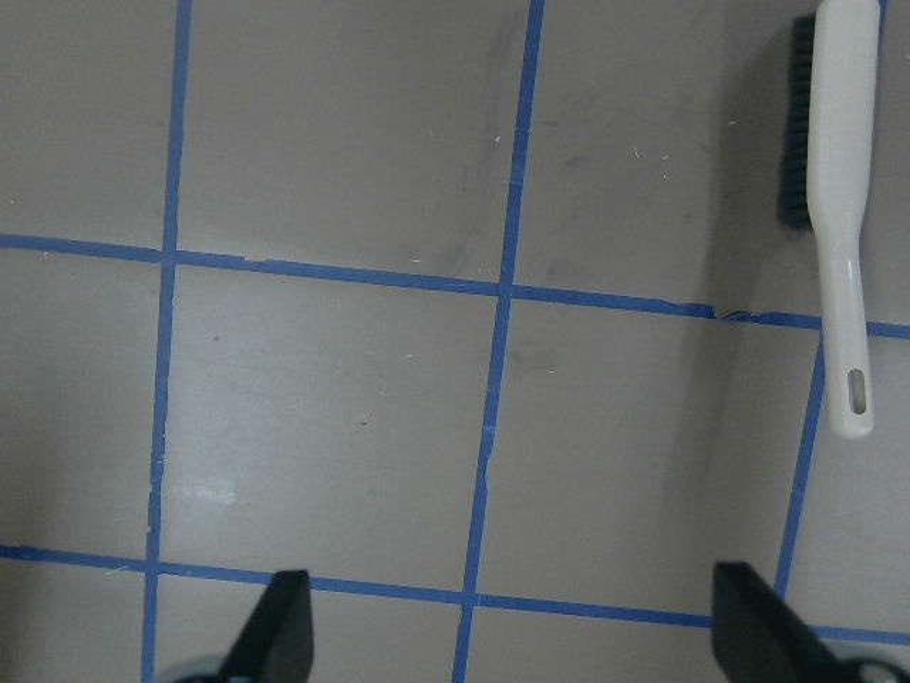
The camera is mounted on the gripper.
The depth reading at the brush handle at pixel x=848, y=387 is 0.40 meters.
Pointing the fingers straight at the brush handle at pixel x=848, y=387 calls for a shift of 0.22 meters right and 0.01 meters up.
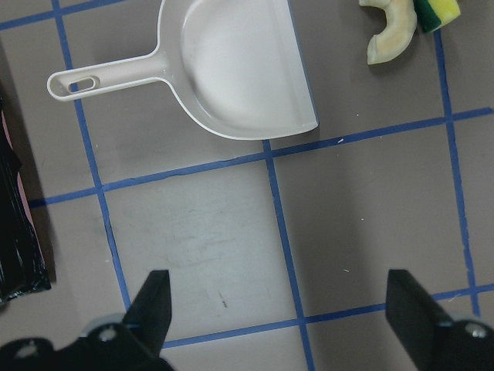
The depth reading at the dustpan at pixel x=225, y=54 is 0.47 meters.
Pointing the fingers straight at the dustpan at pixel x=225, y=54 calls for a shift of 0.05 meters left and 0.14 meters up.
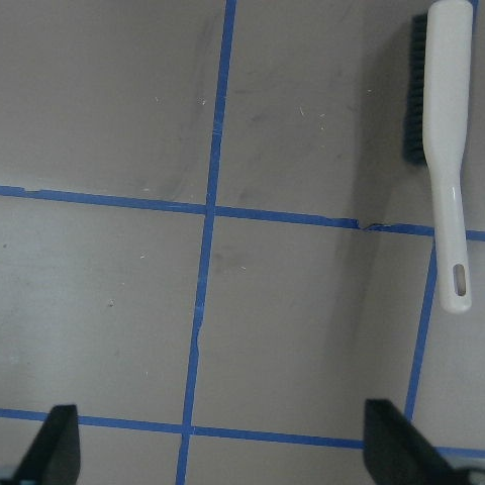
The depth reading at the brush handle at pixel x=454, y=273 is 0.40 meters.
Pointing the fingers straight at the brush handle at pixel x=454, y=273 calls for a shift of 0.22 meters right and 0.01 meters up.
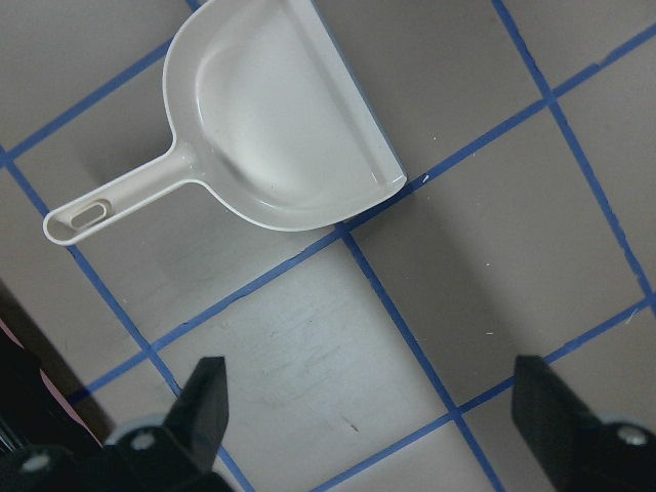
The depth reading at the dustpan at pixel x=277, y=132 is 0.46 meters.
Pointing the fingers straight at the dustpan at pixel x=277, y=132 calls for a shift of 0.08 meters left and 0.08 meters up.
